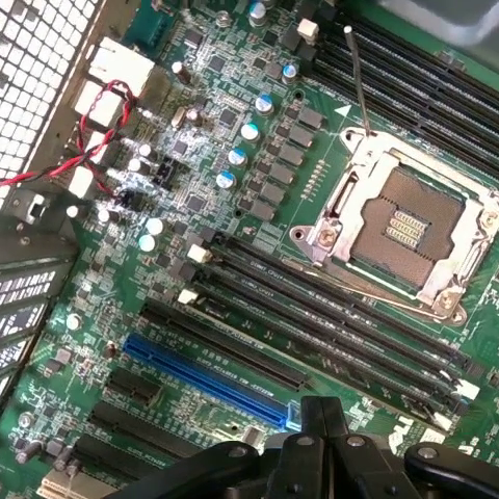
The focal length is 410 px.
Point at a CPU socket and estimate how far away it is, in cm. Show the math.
Pixel: (405, 222)
Endpoints: (368, 295), (440, 159)
Size in pixels = sqrt((440 - 368)**2 + (295 - 159)**2) = 154 px
True size ~ 7.9 cm
Depth = focal length * true size / size in pixels = 410 * 7.9 / 154 = 21.0 cm
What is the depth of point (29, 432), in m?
0.215
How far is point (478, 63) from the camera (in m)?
0.206
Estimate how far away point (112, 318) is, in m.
0.213
